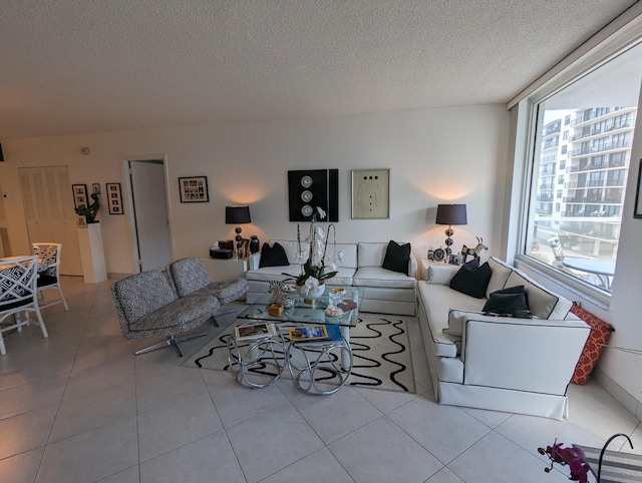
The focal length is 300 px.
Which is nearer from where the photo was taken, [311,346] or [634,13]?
[634,13]

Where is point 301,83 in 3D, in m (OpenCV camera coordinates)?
(-0.19, -1.57, 2.99)

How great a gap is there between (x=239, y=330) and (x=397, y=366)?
4.47 ft

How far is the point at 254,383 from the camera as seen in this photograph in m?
2.35

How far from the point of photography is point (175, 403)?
2152 mm

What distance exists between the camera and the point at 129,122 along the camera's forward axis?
4414 mm

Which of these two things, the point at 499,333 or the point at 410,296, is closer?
the point at 499,333

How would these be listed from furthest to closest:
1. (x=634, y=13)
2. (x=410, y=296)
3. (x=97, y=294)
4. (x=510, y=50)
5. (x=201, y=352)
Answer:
(x=97, y=294), (x=410, y=296), (x=201, y=352), (x=510, y=50), (x=634, y=13)

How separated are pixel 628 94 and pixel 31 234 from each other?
8.41 metres

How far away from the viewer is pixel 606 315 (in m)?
2.23

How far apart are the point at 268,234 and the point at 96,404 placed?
297cm

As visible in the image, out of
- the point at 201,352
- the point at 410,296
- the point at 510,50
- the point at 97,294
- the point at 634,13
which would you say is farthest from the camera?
the point at 97,294

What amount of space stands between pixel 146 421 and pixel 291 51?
2.83 metres

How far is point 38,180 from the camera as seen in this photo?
5430mm

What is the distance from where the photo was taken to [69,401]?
219cm

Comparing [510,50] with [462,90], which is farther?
[462,90]

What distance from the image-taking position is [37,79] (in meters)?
2.74

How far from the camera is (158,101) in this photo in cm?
346

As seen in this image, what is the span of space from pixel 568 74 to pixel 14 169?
8.28 metres

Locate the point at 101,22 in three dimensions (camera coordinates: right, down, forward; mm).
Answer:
(-1387, -1387, 1904)

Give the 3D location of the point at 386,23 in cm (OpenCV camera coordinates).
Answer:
(43, -143, 197)

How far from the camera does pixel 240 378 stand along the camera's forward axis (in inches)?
93.9

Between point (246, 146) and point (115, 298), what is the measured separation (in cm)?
284
